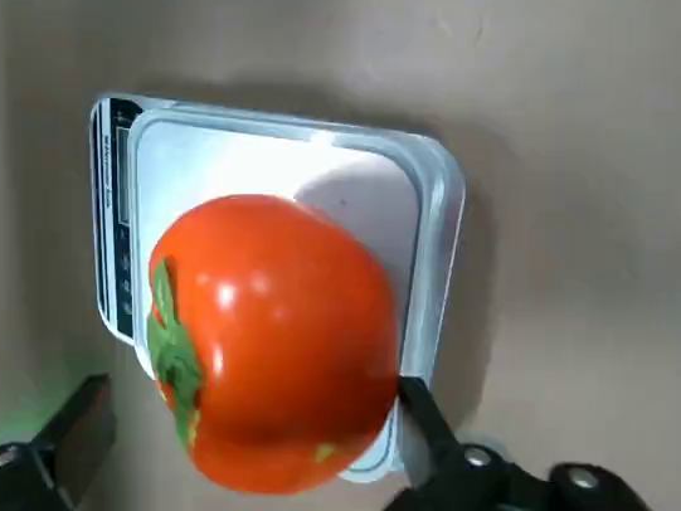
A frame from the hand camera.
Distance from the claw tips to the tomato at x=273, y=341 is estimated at 4 centimeters.
